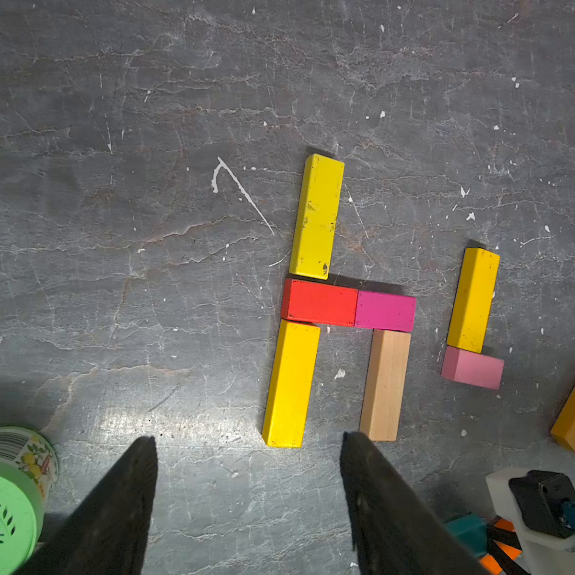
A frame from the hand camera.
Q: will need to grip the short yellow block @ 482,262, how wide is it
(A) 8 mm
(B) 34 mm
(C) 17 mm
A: B
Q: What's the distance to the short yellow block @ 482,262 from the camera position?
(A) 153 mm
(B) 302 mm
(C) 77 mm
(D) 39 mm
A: B
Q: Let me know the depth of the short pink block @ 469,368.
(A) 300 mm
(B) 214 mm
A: A
